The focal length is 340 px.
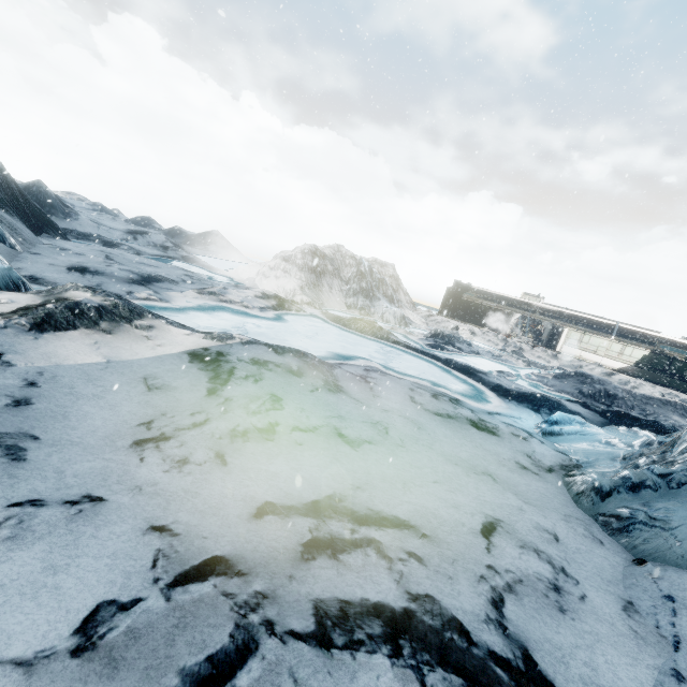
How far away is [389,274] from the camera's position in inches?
1641

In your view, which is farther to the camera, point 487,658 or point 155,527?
point 155,527

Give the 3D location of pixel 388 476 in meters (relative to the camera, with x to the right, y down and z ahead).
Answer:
(0.97, 2.90, 7.51)

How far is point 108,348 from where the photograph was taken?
31.6 ft

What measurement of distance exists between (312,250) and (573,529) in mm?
30157

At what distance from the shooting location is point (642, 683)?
14.4 feet

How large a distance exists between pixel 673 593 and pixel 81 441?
10518 millimetres

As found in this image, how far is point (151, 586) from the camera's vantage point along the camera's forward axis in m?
3.82

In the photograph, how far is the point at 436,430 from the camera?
10.7 m

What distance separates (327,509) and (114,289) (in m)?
16.5

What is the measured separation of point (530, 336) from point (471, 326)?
12.1 metres

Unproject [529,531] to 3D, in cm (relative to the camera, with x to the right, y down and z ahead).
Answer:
(368, 372, 678)

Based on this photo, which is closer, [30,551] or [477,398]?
[30,551]

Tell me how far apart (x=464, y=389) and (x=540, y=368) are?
15.8 meters

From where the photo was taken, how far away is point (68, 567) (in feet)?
12.6

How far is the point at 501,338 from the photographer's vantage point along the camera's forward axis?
3688 centimetres

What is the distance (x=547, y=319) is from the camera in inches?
1500

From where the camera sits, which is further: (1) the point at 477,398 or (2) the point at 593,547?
(1) the point at 477,398

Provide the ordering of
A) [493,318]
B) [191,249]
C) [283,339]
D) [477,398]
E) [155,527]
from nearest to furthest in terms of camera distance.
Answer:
[155,527] < [477,398] < [283,339] < [493,318] < [191,249]

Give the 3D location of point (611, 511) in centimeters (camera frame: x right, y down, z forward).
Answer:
(618, 387, 792)

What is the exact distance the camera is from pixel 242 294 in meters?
23.8

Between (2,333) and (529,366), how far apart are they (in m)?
31.4

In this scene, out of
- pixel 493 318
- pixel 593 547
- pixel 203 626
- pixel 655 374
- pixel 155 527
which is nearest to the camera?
pixel 203 626
